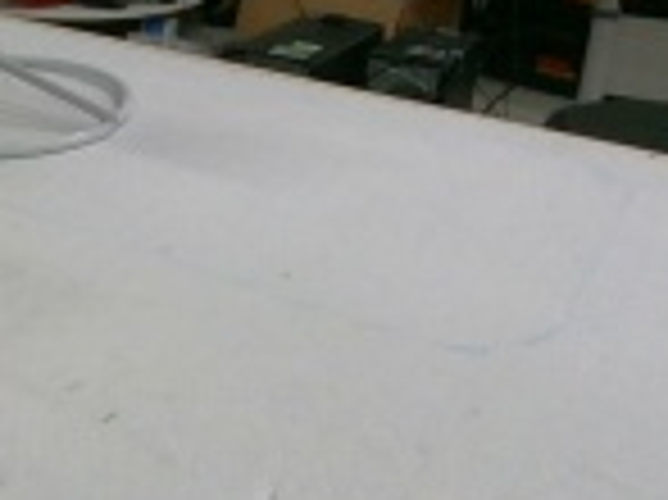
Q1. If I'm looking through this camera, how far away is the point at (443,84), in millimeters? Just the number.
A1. 1808

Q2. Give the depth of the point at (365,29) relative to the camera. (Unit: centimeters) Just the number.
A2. 191

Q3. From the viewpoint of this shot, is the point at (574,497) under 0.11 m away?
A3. no

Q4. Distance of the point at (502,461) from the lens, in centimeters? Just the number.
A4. 23

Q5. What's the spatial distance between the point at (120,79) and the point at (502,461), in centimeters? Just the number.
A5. 28

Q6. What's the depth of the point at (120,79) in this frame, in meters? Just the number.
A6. 0.44

